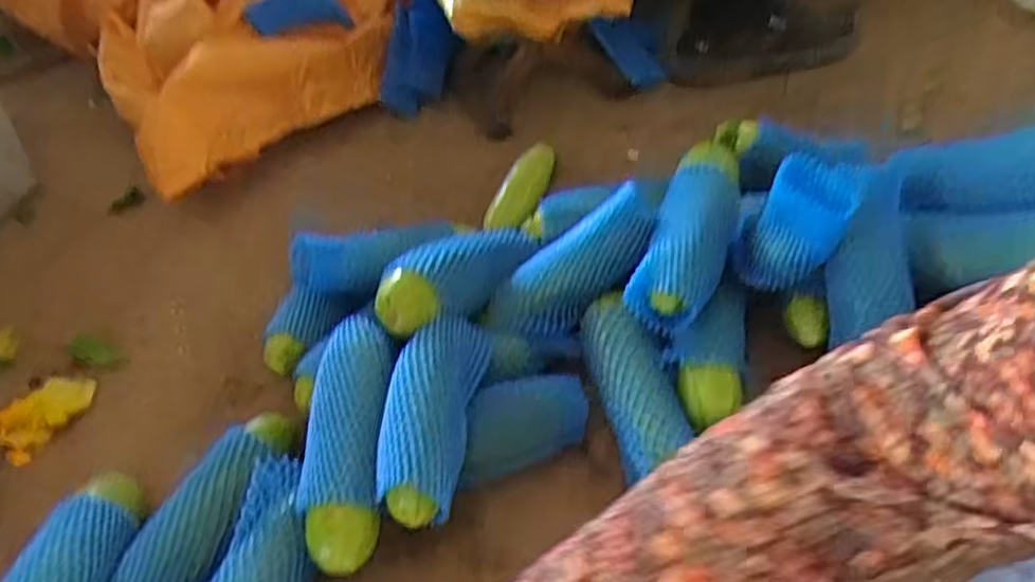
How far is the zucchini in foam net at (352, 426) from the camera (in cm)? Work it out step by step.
Edge pixels: (356, 313), (333, 575)
True size: about 21.4 cm
Apparent size = sqrt((356 - 333)^2 + (575 - 313)^2) = 263 px
Focal length: about 770 px
Distance from the camera = focal length * true size / apparent size = 770 * 21.4 / 263 = 62.7 cm
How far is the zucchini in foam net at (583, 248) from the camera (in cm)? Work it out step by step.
Edge pixels: (503, 330), (661, 184)
True size: about 19.7 cm
Apparent size = sqrt((661 - 503)^2 + (330 - 184)^2) = 215 px
Distance from the camera = focal length * true size / apparent size = 770 * 19.7 / 215 = 70.6 cm
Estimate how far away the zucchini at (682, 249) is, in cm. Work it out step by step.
Edge pixels: (728, 150), (653, 330)
True size: about 17.9 cm
Apparent size = sqrt((728 - 653)^2 + (330 - 150)^2) = 195 px
Distance from the camera = focal length * true size / apparent size = 770 * 17.9 / 195 = 70.7 cm
